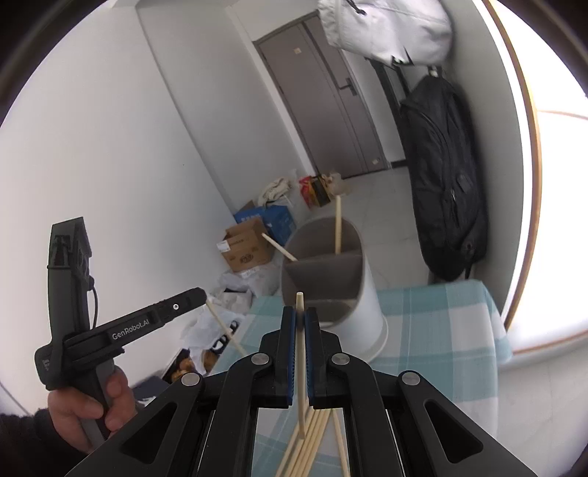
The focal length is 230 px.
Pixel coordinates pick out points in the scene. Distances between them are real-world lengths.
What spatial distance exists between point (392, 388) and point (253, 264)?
1242 mm

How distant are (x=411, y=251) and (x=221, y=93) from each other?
179.6cm

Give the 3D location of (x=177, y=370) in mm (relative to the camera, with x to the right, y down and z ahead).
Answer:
(-581, 546, 852)

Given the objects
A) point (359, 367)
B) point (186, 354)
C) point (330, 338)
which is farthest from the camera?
point (186, 354)

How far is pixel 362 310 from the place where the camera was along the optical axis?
0.227m

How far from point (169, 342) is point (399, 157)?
8.347 ft

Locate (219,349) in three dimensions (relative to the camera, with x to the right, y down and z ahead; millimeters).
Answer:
(-363, 423, 903)

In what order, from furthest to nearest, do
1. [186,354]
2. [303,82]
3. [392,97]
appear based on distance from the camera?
[303,82] → [186,354] → [392,97]

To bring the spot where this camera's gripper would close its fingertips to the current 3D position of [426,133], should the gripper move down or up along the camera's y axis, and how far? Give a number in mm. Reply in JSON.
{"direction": "up", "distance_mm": 249}

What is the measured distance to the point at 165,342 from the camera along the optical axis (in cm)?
91.6

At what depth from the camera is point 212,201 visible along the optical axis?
51.18 inches

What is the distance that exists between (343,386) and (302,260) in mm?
216

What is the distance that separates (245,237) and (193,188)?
1.471 feet

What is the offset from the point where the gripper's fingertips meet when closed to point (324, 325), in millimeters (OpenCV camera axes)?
(23, 38, 101)

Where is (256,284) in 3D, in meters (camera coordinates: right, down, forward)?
(-0.228, 0.154, 1.147)

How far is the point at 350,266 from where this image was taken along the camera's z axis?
25.0cm

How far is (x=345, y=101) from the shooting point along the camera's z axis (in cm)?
191.4

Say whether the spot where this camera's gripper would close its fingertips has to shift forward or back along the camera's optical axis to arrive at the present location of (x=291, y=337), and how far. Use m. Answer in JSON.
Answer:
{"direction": "back", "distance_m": 0.037}

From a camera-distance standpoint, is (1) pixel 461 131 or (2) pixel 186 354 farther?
(2) pixel 186 354

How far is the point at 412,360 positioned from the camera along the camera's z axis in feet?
0.802

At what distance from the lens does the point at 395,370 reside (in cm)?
24.5

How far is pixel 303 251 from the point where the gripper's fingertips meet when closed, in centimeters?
17.1

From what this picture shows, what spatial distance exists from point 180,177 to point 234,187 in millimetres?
463

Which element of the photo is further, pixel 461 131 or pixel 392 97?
pixel 392 97

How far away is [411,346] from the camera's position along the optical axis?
26.1cm

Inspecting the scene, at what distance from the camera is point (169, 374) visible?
856mm

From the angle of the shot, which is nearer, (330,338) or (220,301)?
(330,338)
